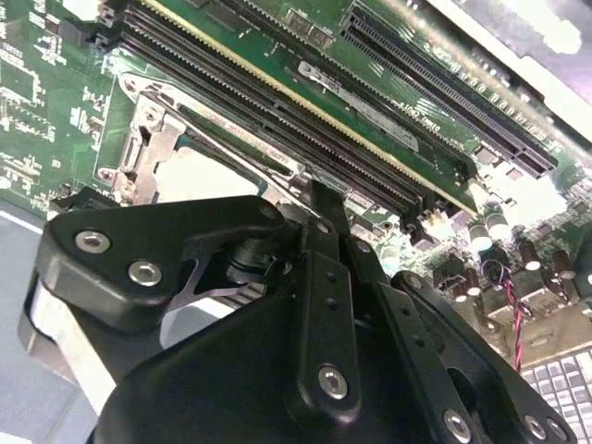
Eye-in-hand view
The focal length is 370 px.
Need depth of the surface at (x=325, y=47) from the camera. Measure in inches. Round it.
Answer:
5
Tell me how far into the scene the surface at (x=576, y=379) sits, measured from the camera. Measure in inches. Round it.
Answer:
8
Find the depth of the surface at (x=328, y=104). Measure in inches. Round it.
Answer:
4
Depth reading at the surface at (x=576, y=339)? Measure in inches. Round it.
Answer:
6
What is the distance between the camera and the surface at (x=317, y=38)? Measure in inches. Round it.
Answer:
5
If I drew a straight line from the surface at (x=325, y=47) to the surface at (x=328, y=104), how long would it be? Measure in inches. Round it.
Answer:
1
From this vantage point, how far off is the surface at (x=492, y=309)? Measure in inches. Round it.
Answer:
7
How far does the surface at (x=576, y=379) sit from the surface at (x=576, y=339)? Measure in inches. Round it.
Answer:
3
